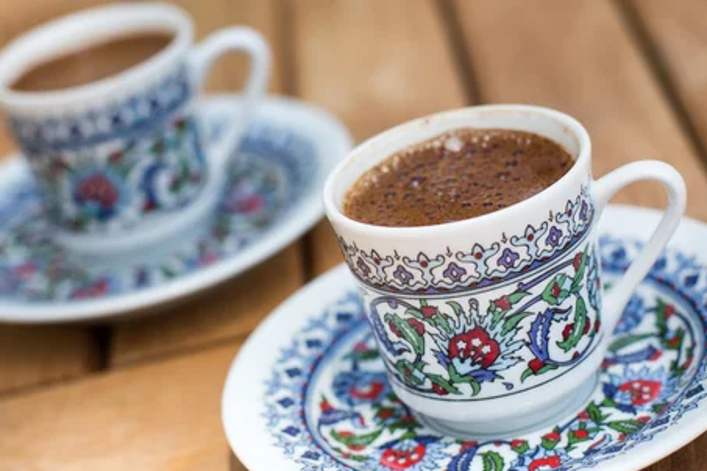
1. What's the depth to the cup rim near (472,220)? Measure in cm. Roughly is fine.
34 cm.
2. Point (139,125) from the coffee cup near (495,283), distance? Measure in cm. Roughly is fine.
16 cm.
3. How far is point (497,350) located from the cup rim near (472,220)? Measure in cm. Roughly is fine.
3 cm.
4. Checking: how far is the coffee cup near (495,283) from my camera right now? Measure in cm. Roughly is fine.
35 cm.
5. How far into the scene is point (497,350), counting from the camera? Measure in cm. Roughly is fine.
36 cm.
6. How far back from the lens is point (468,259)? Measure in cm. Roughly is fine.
35 cm.
